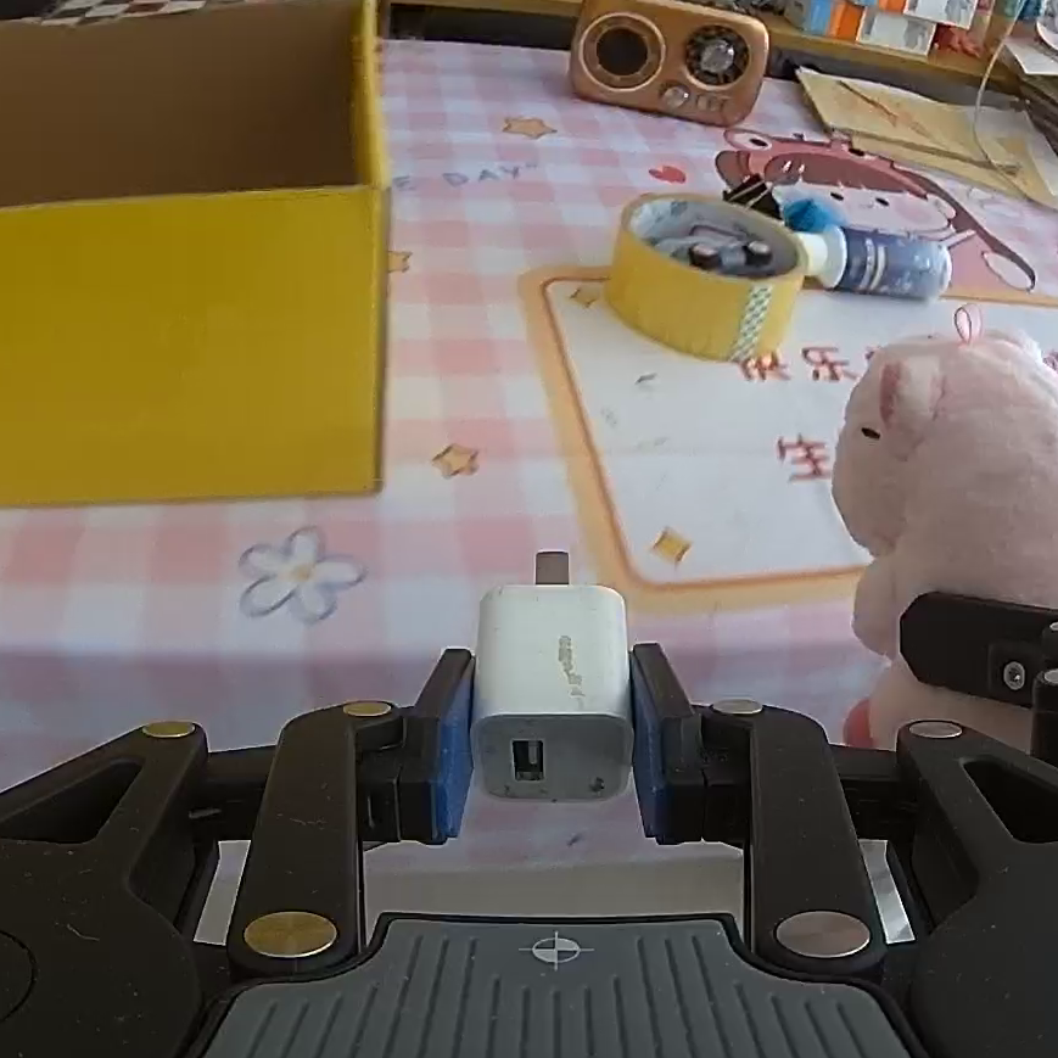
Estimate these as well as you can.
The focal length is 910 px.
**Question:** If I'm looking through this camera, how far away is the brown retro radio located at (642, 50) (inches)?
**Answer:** Estimated at 23in.

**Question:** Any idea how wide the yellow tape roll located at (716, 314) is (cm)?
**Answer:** Best guess: 8cm.

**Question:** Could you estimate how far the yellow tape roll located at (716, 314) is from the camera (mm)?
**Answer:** Its depth is about 389mm.

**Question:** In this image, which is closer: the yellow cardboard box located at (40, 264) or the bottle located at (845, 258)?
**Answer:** The nearer one is the yellow cardboard box.

